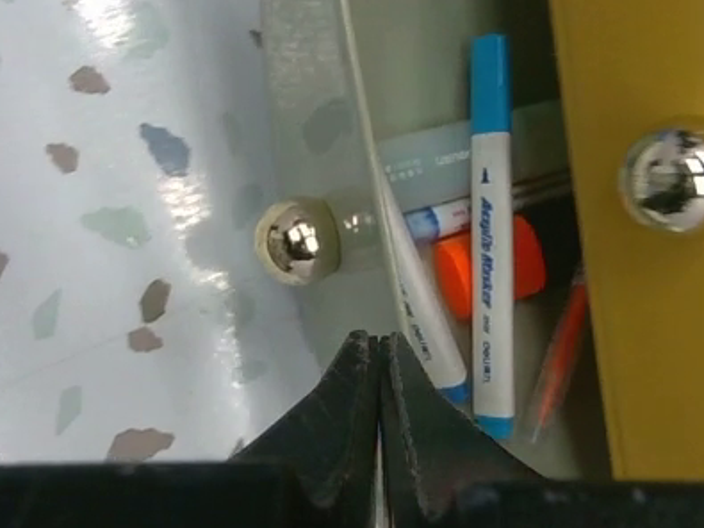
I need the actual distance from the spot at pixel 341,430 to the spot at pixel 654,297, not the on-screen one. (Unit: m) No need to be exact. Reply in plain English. The spot at pixel 654,297 lies at a distance from the spot at pixel 341,430 of about 0.09 meters.
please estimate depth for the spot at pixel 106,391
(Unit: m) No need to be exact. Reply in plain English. Seen from the camera, the spot at pixel 106,391 lies at a depth of 0.22 meters.
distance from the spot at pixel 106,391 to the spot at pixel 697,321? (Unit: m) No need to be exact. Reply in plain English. The 3D distance between the spot at pixel 106,391 and the spot at pixel 697,321 comes to 0.17 meters.
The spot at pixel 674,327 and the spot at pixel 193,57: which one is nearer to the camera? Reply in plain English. In the comparison between the spot at pixel 674,327 and the spot at pixel 193,57, the closer to the camera is the spot at pixel 674,327.
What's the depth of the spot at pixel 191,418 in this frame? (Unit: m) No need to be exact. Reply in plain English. Seen from the camera, the spot at pixel 191,418 lies at a depth of 0.23 meters.
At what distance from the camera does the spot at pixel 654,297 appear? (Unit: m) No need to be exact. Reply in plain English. The camera is separated from the spot at pixel 654,297 by 0.15 meters.
